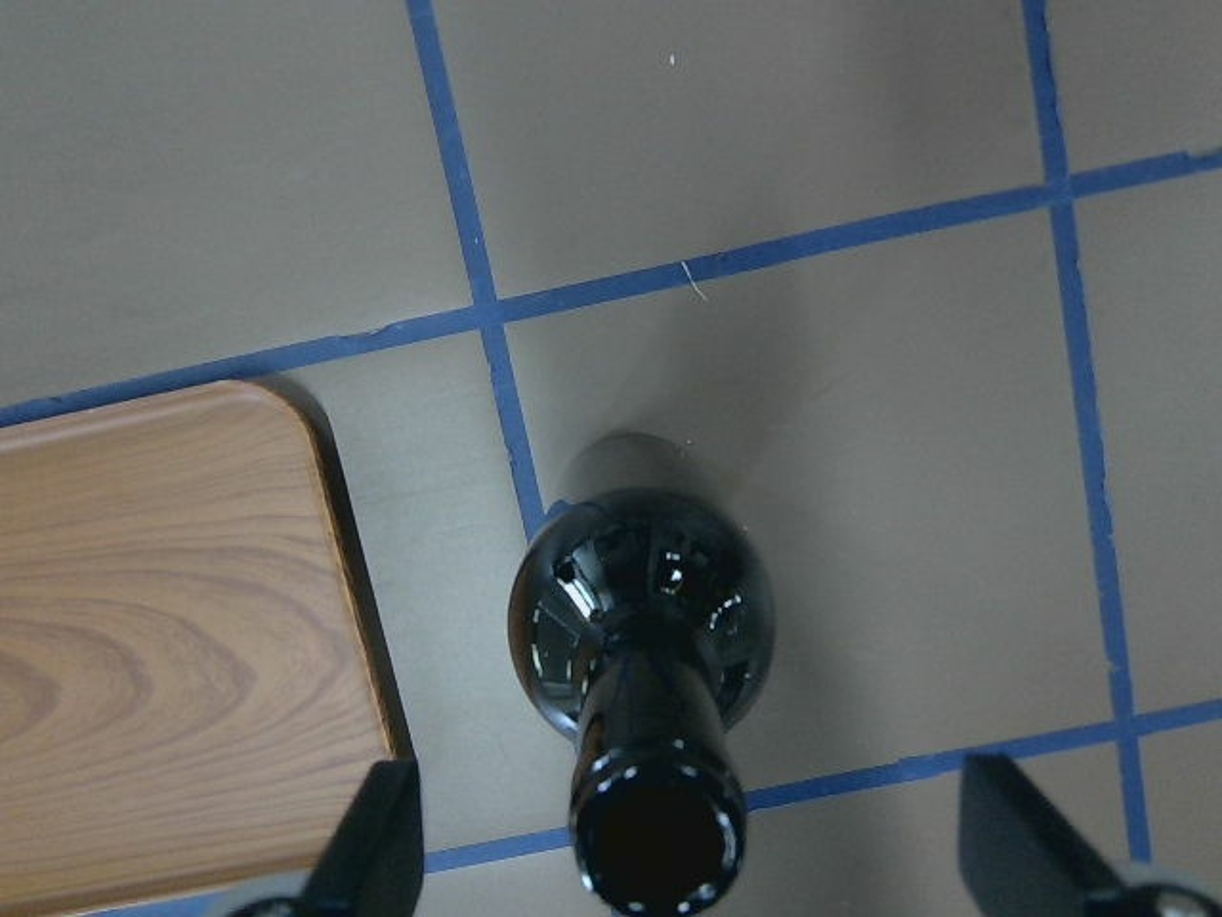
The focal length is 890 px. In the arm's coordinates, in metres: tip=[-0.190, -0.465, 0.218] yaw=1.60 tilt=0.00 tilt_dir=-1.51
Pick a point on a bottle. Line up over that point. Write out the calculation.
Bottle: pixel (638, 602)
Where the gripper would land: (684, 779)
Error right in the image ≈ -0.007 m
Error up in the image ≈ 0.018 m
Image right, in the arm's axes = (cos(yaw), sin(yaw)) = (cos(1.60), sin(1.60)) = (-0.029, 1.000)
Image up, in the arm's axes = (-sin(yaw), cos(yaw)) = (-1.000, -0.029)
Move = error right × image right + error up × image up = -0.007 × (-0.029, 1.000) + 0.018 × (-1.000, -0.029) = (-0.018, -0.008) m
New position = tip + move = (-0.190, -0.465) + (-0.018, -0.008) = (-0.208, -0.473) m
Length of the move = √((-0.018)² + (-0.008)²) = 0.01970 m
Lined up to begin with (within 0.02 m)? 0.01970 < 0.02, so yes
